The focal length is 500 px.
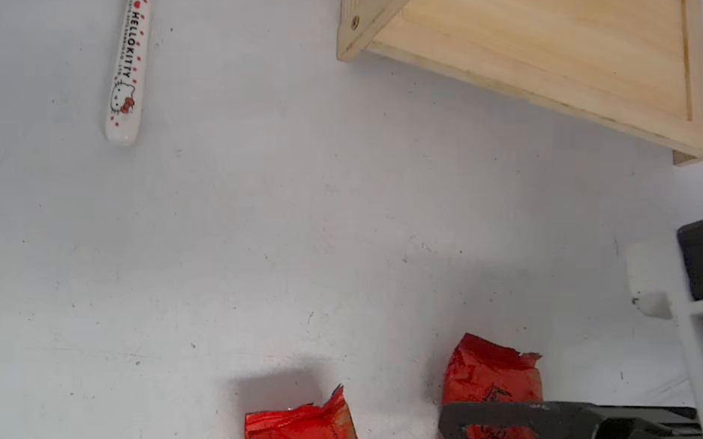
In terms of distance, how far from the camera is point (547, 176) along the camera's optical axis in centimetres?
38.6

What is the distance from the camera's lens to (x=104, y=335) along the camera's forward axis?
0.693 ft

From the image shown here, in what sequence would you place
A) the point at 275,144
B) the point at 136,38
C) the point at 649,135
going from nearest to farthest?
the point at 136,38 → the point at 275,144 → the point at 649,135

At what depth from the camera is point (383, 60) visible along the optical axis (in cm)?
33.2

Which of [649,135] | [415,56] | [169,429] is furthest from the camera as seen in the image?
[649,135]

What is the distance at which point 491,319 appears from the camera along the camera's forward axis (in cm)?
33.6

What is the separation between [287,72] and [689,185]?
0.34 metres

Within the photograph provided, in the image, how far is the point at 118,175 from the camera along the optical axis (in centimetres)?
23.1

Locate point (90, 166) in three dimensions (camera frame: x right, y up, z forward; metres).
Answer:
(-0.124, 0.024, 0.224)

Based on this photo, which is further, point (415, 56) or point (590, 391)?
point (590, 391)

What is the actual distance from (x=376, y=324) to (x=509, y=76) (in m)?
0.16

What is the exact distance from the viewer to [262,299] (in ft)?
0.84

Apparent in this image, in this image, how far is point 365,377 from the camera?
281 mm

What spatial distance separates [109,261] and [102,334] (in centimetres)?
3.2

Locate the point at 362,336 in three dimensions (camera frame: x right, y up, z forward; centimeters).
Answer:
(0.4, -6.2, 28.4)

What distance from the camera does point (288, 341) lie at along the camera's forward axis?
10.25 inches

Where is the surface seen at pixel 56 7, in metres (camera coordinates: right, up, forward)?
(-0.142, 0.096, 0.232)

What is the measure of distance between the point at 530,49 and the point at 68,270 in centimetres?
30.4

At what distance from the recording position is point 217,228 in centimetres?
25.2

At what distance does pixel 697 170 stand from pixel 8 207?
0.50 metres

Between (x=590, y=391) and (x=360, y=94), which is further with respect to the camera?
(x=590, y=391)

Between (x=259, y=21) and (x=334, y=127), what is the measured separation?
0.226 ft

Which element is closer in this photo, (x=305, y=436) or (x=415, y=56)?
(x=305, y=436)
